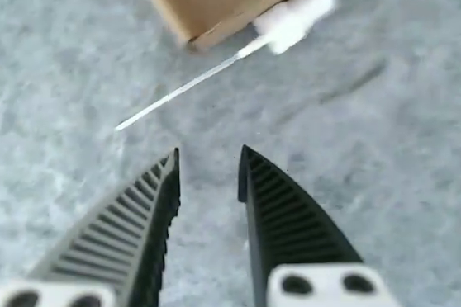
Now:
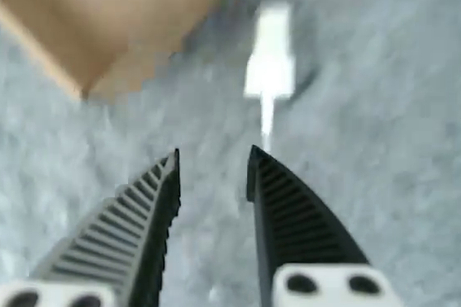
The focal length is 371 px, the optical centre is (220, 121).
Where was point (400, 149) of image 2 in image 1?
[444, 149]
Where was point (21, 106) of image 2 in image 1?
[101, 43]
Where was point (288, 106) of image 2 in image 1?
[351, 89]
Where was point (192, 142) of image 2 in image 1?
[255, 107]
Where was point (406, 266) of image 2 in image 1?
[425, 253]
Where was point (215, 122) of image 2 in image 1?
[281, 92]
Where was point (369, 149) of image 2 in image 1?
[417, 144]
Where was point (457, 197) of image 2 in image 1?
out of view
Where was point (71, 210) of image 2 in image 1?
[128, 148]
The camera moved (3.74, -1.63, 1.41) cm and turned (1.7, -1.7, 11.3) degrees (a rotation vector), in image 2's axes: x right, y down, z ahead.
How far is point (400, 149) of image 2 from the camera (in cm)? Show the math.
Match in image 1: (444, 149)
Lens distortion: small
Corrected for the turn = (444, 149) rotated by (-1.7, 1.7, -11.3) degrees = (462, 114)
Shift in x = 462 - 400 = 62 px
Pixels from centre = 462 - 220 = 242 px
Depth = (focal length * move right - pixels from centre * move ahead) / shift = (371 * 3.74 - 242 * 1.41) / 62 = (1387.54 - 341.22) / 62 = 1046.32 / 62 = 16.9 cm
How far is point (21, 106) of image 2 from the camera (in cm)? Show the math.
Match in image 1: (101, 43)
Lens distortion: small
Corrected for the turn = (101, 43) rotated by (-1.7, 1.7, -11.3) degrees = (102, 78)
Shift in x = 102 - 21 = 81 px
Pixels from centre = 102 - 220 = -118 px
Depth = (focal length * move right - pixels from centre * move ahead) / shift = (371 * 3.74 - (-118) * 1.41) / 81 = (1387.54 - (-166.38)) / 81 = 1553.92 / 81 = 19.2 cm
